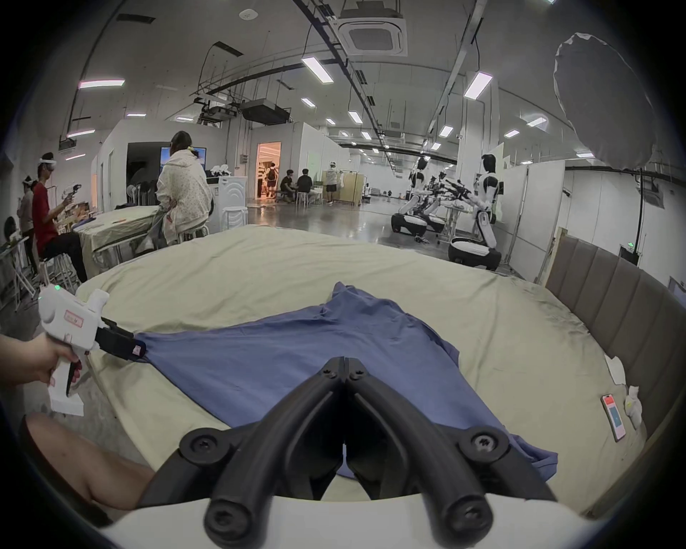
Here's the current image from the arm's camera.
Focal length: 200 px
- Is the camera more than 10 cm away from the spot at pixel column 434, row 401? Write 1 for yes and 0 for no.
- 1
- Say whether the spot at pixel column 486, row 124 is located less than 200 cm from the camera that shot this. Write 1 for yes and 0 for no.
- 0
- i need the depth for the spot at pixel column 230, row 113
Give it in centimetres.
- 508.8 cm
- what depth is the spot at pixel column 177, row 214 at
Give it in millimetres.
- 1028 mm
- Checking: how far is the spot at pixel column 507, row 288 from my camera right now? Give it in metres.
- 0.744 m
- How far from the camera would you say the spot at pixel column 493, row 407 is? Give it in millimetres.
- 235 mm
